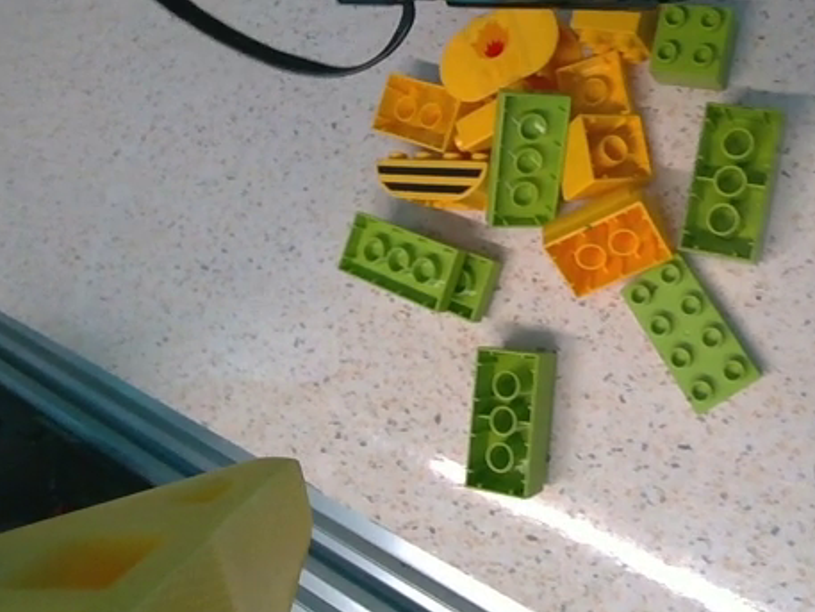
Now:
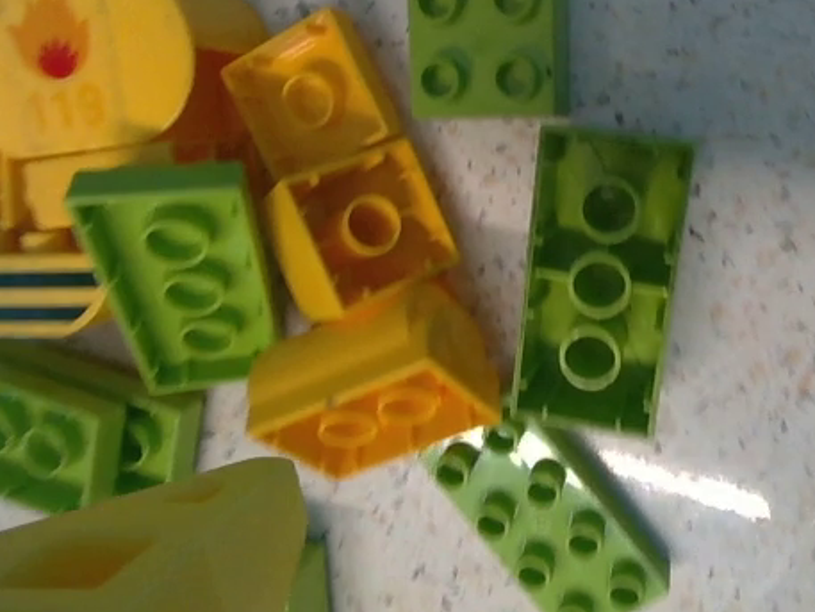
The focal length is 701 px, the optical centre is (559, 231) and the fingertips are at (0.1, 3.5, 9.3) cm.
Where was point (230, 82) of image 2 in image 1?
[559, 76]
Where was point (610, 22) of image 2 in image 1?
[745, 68]
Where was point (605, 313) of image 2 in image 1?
[732, 195]
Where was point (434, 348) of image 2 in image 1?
[643, 200]
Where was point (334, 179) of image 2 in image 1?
[599, 128]
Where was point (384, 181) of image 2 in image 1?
[623, 134]
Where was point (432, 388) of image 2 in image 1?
[639, 225]
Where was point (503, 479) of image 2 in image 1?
[667, 303]
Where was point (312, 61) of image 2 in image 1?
[600, 74]
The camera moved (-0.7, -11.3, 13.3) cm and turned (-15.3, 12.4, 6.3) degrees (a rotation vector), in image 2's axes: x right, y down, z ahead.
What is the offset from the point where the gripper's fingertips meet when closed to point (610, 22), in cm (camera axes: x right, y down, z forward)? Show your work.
Same point in image 1: (745, 68)
Lens distortion: small
Without the rotation = (745, 68) rotated by (15.3, -12.4, -6.3) degrees = (569, -152)
Parallax in y = -152 - 22 = -174 px
Pixels from centre = -152 - 231 = -383 px
Depth = (focal length × move down - pixels from centre × move ahead) / parallax = (701 × (-11.3) - (-383) × 13.3) / (-174) = (-7921.3 - (-5093.9)) / (-174) = -2827.4 / (-174) = 16.2 cm
Right of the camera = (x - centre x) × depth / focal length = (610 - 559) × 16.2 / 701 = 1.2 cm
Down from the camera = (y - centre y) × depth / focal length = (22 - 231) × 16.2 / 701 = -4.8 cm
Offset = (right, down, depth) - fingertips = (1.2, -4.8, 16.2) - (0.1, 3.5, 9.3) = (1.1, -8.3, 6.9) cm
Would closing now pinch that exact spot? no
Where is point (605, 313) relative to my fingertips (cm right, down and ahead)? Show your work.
Same point in image 1: (732, 195)
Lens distortion: small
Without the rotation = (732, 195) rotated by (15.3, -12.4, -6.3) degrees = (566, -8)
Parallax in y = -8 - 313 = -321 px
Pixels from centre = -8 - 231 = -239 px
Depth = (focal length × move down - pixels from centre × move ahead) / parallax = (701 × (-11.3) - (-239) × 13.3) / (-321) = (-7921.3 - (-3178.7)) / (-321) = -4742.6 / (-321) = 14.8 cm
Right of the camera = (x - centre x) × depth / focal length = (605 - 559) × 14.8 / 701 = 1.0 cm
Down from the camera = (y - centre y) × depth / focal length = (313 - 231) × 14.8 / 701 = 1.7 cm
Offset = (right, down, depth) - fingertips = (1.0, 1.7, 14.8) - (0.1, 3.5, 9.3) = (0.9, -1.8, 5.5) cm
Would closing now pinch that exact spot? no
